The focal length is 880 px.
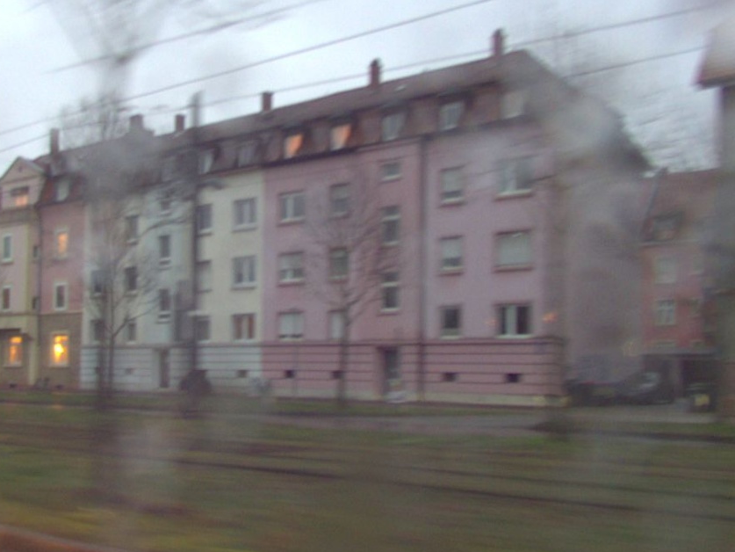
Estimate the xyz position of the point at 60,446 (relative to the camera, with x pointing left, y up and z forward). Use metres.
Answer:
(5.08, -2.72, 13.78)

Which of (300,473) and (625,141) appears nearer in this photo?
(300,473)

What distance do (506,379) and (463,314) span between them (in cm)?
701

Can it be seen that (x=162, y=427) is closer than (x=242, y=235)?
Yes

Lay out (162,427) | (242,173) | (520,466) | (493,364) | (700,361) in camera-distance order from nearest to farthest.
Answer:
(520,466), (162,427), (493,364), (242,173), (700,361)

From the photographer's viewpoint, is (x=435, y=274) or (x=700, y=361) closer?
(x=435, y=274)

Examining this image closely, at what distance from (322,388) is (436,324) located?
6.95m

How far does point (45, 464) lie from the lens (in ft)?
35.3

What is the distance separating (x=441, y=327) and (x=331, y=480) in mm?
31858

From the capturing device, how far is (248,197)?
47950mm

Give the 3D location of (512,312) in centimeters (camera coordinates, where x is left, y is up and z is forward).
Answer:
(-608, -160, 3992)

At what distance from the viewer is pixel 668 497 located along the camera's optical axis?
955 cm

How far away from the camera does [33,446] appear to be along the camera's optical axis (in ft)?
44.8

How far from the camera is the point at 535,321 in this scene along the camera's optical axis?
39.2 m

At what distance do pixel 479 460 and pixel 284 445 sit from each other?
3.66 meters

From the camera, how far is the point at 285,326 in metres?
46.0

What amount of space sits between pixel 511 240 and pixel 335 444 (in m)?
26.0

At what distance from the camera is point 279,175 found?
4689 cm

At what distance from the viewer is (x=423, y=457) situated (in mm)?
13318

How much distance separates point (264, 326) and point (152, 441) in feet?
104

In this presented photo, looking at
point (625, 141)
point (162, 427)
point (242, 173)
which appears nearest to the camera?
point (625, 141)

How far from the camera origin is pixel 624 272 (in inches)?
1855

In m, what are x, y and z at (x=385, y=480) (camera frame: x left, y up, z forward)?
(-0.20, -2.27, 10.07)
